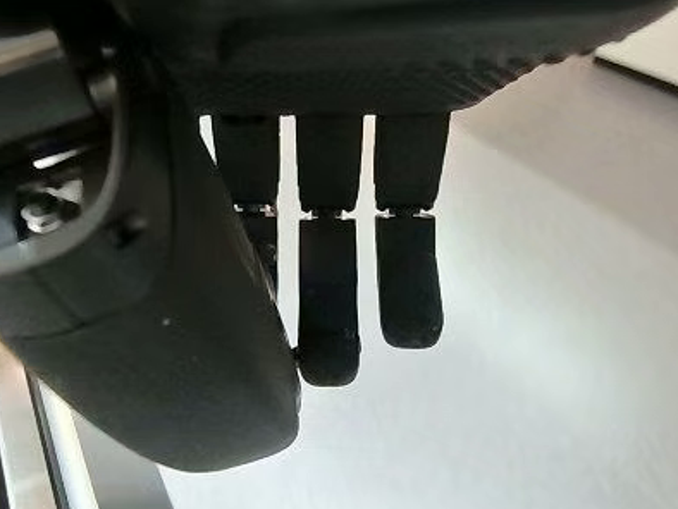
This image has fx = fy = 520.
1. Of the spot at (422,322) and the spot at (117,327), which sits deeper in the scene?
the spot at (422,322)
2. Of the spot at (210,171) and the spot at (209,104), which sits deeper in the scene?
the spot at (209,104)
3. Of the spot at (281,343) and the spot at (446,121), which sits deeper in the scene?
the spot at (446,121)
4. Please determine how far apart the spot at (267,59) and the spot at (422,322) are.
approximately 97 mm
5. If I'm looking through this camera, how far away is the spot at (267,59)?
approximately 64 mm
